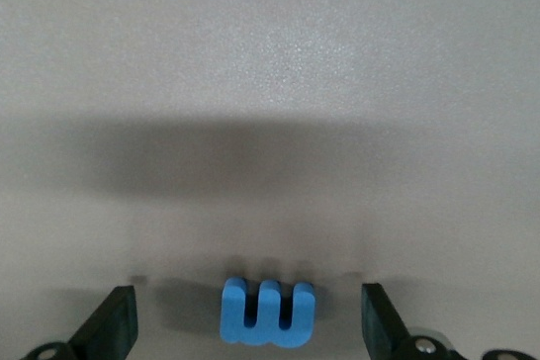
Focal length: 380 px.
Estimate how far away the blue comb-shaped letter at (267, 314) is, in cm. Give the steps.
Real size ≈ 2.4 cm
Edge pixels: (265, 343), (270, 279)
Size in pixels = √((270 − 265)² + (343 − 279)²) = 64 px
Depth = focal length × real size / size in pixels = 380 × 2.4 / 64 = 14.2 cm
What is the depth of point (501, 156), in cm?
14.7
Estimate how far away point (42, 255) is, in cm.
15.1
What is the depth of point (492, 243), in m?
0.151
